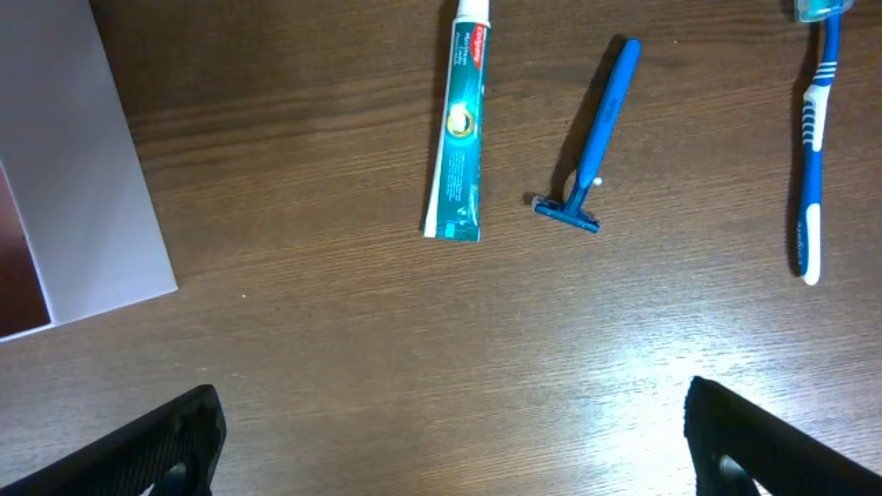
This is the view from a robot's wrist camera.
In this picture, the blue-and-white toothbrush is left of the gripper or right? Right
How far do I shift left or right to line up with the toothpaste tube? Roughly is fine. Right: 7 mm
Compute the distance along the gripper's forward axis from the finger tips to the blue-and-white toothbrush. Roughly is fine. Approx. 175 mm
